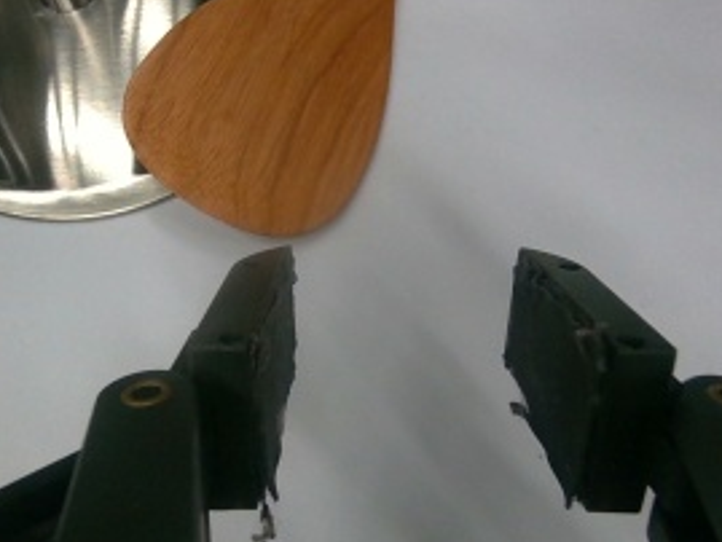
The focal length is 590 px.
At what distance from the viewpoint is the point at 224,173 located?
6.91 inches

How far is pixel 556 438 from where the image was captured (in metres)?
0.08

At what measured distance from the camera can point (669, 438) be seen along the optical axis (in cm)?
7.0

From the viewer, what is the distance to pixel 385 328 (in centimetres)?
18.0

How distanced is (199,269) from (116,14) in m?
0.09

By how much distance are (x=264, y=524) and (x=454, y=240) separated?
4.05 inches

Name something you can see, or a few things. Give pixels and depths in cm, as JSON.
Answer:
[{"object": "spatula blade", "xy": [267, 100], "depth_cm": 18.6}]

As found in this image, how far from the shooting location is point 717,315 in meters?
0.19

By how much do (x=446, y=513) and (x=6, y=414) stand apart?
128mm

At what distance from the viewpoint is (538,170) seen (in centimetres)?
20.0

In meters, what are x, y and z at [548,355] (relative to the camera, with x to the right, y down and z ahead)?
(0.028, 0.013, 0.087)

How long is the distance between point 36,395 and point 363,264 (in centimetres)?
10.4

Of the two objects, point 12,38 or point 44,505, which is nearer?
point 44,505

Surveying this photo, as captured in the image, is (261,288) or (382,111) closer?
(261,288)

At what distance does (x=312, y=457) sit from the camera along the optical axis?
16.7 cm

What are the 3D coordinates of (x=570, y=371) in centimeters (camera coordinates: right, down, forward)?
(2.8, 1.4, 8.0)

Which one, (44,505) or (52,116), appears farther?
(52,116)

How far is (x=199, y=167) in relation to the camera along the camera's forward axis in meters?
0.17
